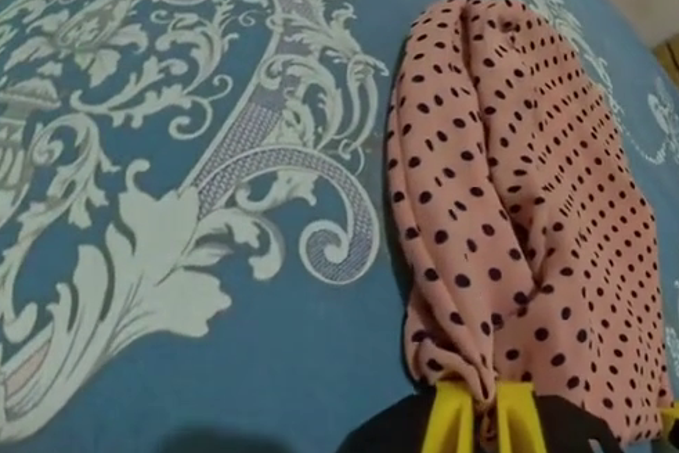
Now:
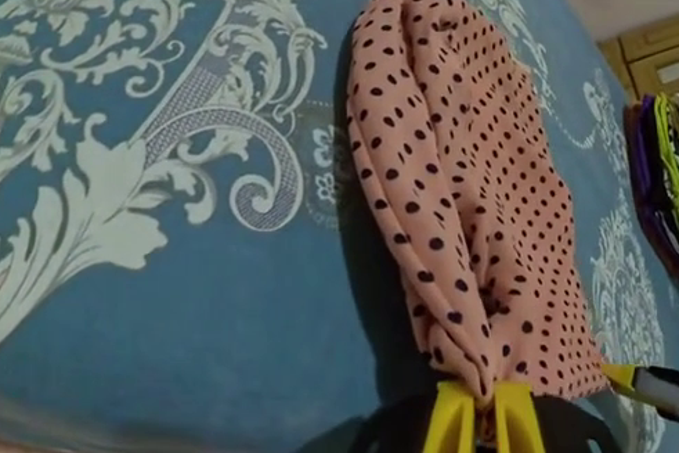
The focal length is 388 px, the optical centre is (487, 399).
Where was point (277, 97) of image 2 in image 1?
[341, 132]
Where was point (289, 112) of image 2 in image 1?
[356, 148]
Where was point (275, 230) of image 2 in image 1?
[353, 282]
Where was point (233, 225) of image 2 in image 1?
[305, 278]
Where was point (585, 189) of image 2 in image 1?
[664, 206]
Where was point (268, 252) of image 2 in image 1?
[348, 307]
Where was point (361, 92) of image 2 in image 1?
moved
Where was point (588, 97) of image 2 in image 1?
[653, 109]
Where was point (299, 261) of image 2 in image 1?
[381, 314]
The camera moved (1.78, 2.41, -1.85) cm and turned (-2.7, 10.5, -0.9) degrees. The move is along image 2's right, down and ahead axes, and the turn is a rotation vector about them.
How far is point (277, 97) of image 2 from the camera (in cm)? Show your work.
In image 1: (341, 132)
Lens distortion: too large to triangulate
Estimated depth ≈ 17.9 cm
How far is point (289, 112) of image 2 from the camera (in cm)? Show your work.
In image 1: (356, 148)
Lens distortion: too large to triangulate
Estimated depth ≈ 18.8 cm
